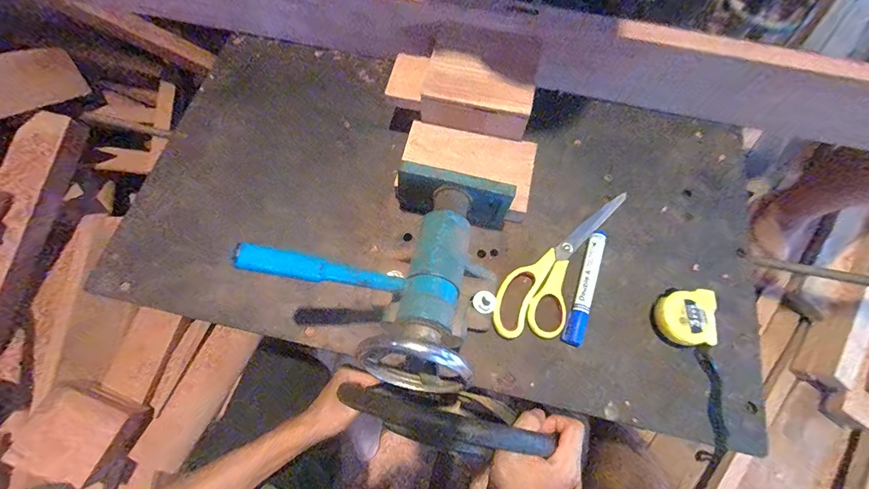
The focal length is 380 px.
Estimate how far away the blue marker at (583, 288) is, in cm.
43.0
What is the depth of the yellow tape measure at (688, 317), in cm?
41.3
